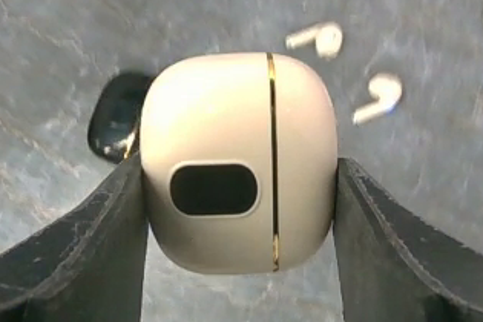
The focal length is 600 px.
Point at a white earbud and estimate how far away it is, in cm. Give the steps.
Location: (385, 89)
Edge pixels: (370, 119), (392, 75)
Size in pixels = √((392 - 370)² + (119 - 75)²) = 49 px
Actual size ≈ 2.7 cm
Distance = focal length × actual size / size in pixels = 600 × 2.7 / 49 = 33.1 cm
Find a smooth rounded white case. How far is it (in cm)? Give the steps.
Location: (256, 111)
Edge pixels: (235, 55), (242, 272)
Size in pixels = √((242 - 235)² + (272 - 55)²) = 217 px
Actual size ≈ 5.0 cm
Distance = focal length × actual size / size in pixels = 600 × 5.0 / 217 = 13.8 cm
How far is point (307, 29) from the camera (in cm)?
34.7
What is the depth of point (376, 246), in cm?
9.5
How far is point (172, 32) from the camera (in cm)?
35.7
